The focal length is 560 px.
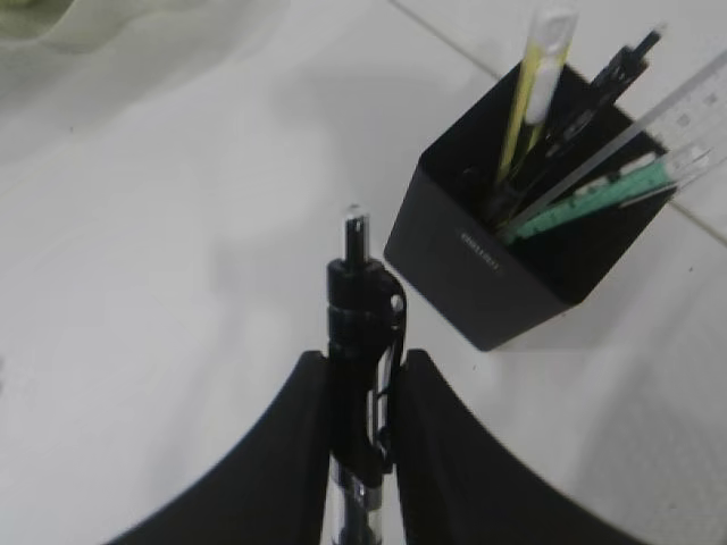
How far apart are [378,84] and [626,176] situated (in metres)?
0.165

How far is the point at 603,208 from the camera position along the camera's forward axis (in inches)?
8.75

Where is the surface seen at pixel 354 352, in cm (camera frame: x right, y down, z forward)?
(-0.2, 2.0, 11.1)

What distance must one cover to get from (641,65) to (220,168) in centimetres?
20.6

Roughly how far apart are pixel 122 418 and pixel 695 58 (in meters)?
0.387

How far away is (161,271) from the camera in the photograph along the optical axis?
281mm

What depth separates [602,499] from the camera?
0.262 metres

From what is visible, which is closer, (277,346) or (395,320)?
(395,320)

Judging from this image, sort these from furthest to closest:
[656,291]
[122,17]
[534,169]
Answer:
[122,17] > [656,291] > [534,169]

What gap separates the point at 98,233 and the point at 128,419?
0.095 meters

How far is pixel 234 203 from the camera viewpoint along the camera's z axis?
29.7 cm

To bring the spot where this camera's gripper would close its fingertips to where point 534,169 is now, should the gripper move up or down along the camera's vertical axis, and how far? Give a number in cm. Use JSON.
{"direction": "up", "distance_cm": 5.9}

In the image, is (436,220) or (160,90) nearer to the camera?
(436,220)

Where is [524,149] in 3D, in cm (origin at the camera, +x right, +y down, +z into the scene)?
(6.7, -4.3, 23.7)

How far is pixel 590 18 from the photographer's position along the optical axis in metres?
0.356

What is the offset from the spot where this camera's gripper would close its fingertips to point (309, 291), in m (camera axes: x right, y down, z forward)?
(-0.027, -0.005, 0.163)

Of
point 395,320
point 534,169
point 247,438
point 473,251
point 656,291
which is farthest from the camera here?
point 656,291

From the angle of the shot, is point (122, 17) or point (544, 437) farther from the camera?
point (122, 17)

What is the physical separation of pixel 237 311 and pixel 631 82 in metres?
0.198

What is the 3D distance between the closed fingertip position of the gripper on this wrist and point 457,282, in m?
0.125

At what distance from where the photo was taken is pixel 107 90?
313 mm

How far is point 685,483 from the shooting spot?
10.50 inches

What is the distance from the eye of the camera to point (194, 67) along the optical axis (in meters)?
0.323

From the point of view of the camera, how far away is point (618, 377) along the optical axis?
281 mm

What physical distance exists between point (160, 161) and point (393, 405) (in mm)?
232

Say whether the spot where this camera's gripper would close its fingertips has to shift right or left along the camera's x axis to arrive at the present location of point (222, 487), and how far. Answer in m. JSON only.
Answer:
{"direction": "left", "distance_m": 0.017}

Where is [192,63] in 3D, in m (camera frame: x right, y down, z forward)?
(-0.100, -0.109, 0.324)
